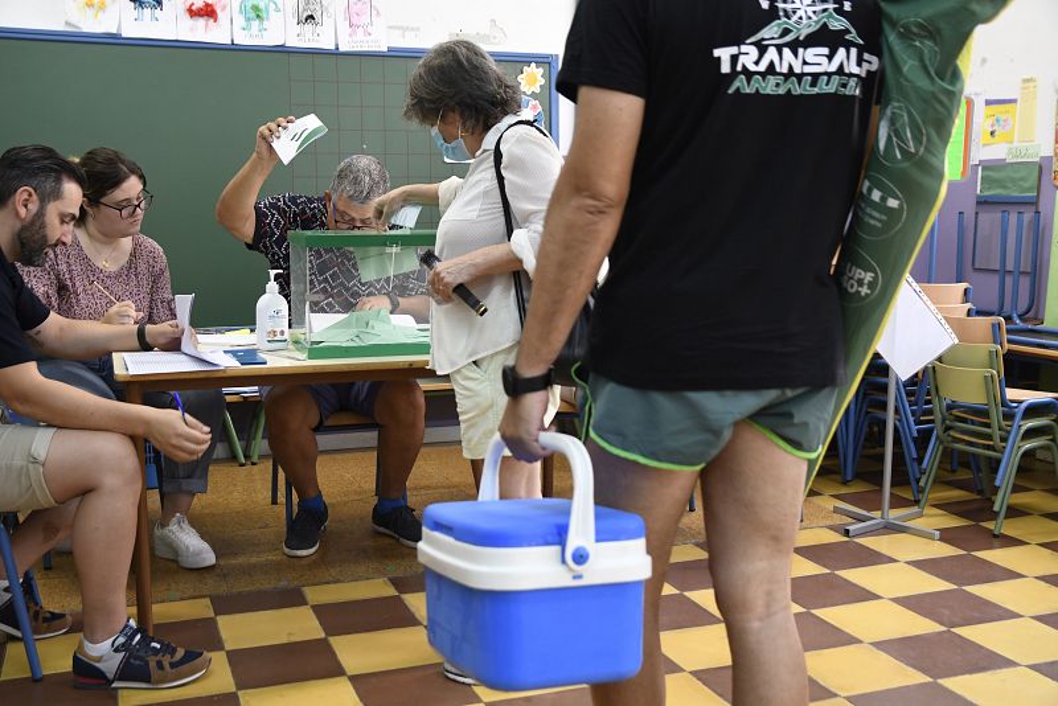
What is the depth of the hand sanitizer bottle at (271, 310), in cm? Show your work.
Opposite edges: (272, 270), (271, 349)
Real span: about 25.6 cm
Span in pixels = sqrt((272 - 271)^2 + (349 - 270)^2) = 79 px
Focal length: about 1070 px
Distance from the camera = focal length * real span / span in pixels = 1070 * 25.6 / 79 = 346.7 cm
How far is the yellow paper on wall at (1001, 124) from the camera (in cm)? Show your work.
Opposite edges: (998, 98), (998, 144)
Real span: about 23.2 cm
Span in pixels = 144 - 98 = 46 px
Distance from the camera = focal length * real span / span in pixels = 1070 * 23.2 / 46 = 539.7 cm
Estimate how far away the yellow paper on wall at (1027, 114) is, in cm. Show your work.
Opposite edges: (1028, 77), (1026, 143)
Real span: about 32.2 cm
Span in pixels = sqrt((1028 - 1026)^2 + (143 - 77)^2) = 66 px
Distance from the camera = focal length * real span / span in pixels = 1070 * 32.2 / 66 = 522.0 cm
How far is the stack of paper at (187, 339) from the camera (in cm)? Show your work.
Opposite edges: (124, 362), (239, 362)
Real span: about 32.1 cm
Span in pixels = 239 - 124 = 115 px
Distance from the camera = focal length * real span / span in pixels = 1070 * 32.1 / 115 = 298.7 cm
